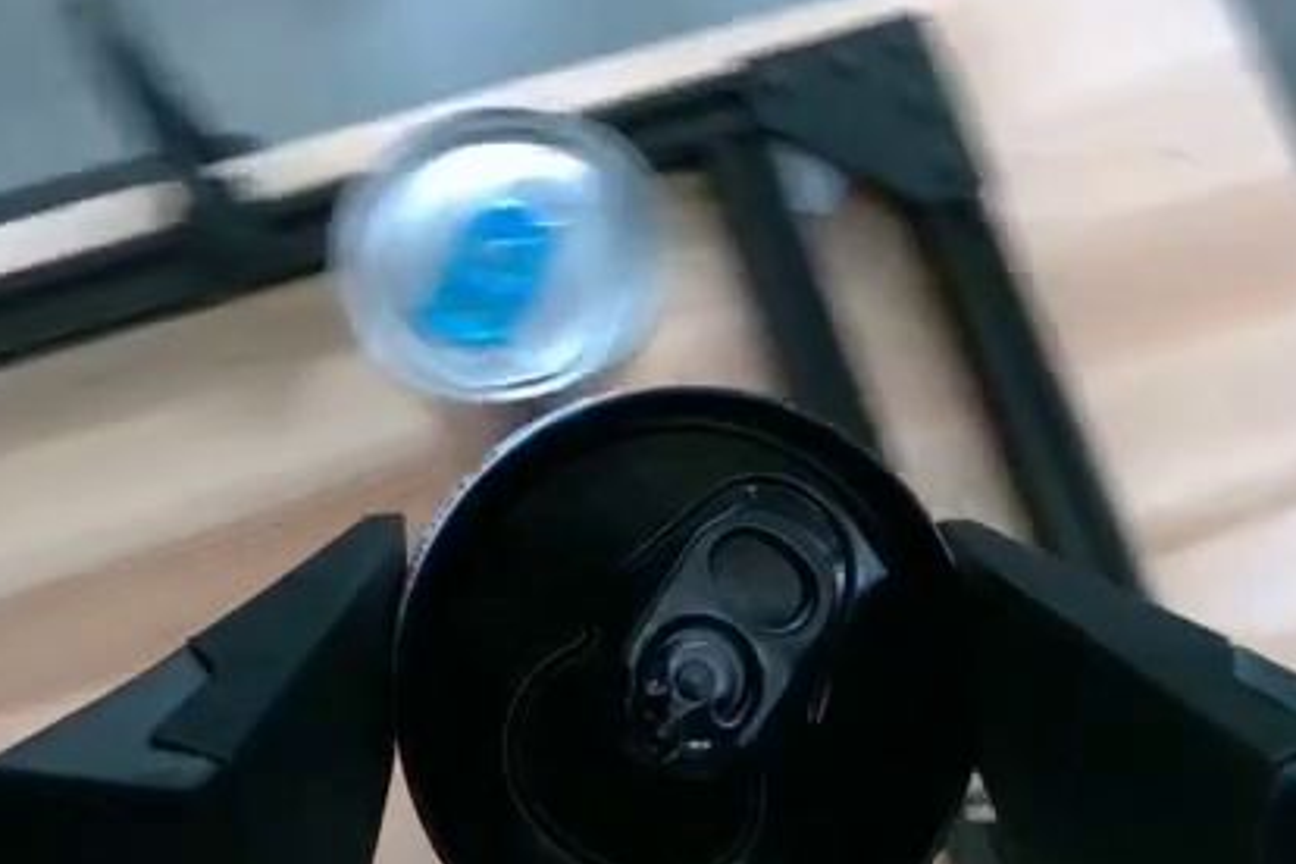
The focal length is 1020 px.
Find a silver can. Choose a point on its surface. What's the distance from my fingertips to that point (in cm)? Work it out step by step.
Where the fingertips would meet: at (700, 557), depth ≈ 10.9 cm
Silver can: at (496, 233), depth ≈ 17.2 cm
Ahead = object depth − fingertip depth = 17.2 − 10.9 = 6.3 cm
Right of the fingertips ≈ -2.8 cm
Down from the fingertips ≈ -4.4 cm
Total distance = √(ahead² + right² + down²) = √(6.3² + (-2.8)² + (-4.4)²) = 8.2 cm
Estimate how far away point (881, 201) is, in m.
0.315
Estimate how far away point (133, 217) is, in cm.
29.7
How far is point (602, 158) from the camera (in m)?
0.177
